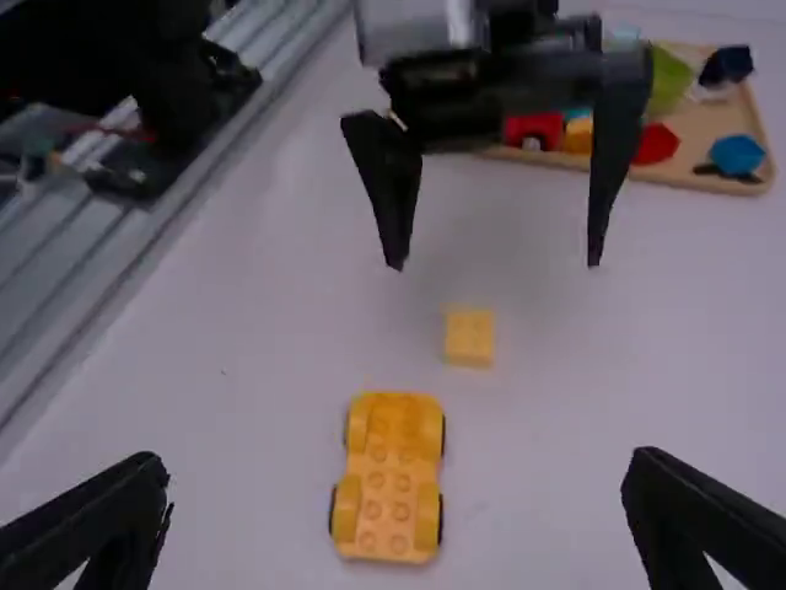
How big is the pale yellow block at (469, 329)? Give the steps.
True size ≈ 4.0 cm
Opposite edges: (469, 309), (469, 365)
Size in pixels = 365 − 309 = 56 px
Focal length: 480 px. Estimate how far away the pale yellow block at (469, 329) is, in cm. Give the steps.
Distance from the camera = focal length × true size ÷ size in pixels = 480 × 4.0 ÷ 56 = 34.3 cm
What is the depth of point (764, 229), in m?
0.413
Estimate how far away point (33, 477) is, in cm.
29.3
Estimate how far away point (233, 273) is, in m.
0.390
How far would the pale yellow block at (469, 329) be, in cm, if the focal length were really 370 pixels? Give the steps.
Distance from the camera = focal length × true size ÷ size in pixels = 370 × 4.0 ÷ 56 = 26.4 cm
